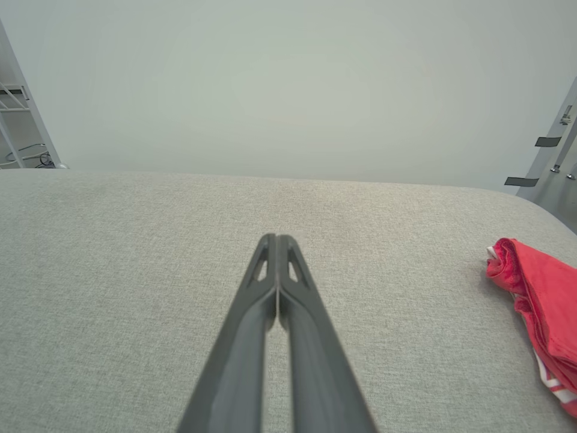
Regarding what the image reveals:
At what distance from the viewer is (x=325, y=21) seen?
1.757 feet

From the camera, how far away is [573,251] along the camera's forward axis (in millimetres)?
366

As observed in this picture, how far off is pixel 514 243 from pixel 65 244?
472 mm

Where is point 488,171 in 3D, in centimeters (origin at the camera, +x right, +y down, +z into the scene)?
(43.6, -9.9, 67.0)

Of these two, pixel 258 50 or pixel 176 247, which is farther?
pixel 258 50

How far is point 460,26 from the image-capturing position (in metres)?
0.52

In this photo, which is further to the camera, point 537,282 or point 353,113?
point 353,113

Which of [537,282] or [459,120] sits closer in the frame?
[537,282]

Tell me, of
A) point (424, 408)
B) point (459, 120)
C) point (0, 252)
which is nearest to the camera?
point (424, 408)

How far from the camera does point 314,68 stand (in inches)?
22.95

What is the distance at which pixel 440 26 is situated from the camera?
521 mm

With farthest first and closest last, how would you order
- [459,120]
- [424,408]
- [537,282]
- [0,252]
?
[459,120] → [0,252] → [537,282] → [424,408]

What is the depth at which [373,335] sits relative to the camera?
0.830 feet

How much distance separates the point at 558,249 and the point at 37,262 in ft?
1.97

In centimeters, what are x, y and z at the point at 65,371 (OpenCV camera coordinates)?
(-17.6, 12.2, 21.6)

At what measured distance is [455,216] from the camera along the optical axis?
41.2 centimetres

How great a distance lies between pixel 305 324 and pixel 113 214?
38.7 centimetres

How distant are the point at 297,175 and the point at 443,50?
14.71 inches

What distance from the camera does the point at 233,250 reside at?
327 millimetres

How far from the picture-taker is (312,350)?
6.7 centimetres

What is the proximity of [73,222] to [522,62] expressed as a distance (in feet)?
2.53

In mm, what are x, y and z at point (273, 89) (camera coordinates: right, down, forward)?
(-31, -264, 614)

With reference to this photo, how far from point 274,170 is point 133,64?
39.2cm
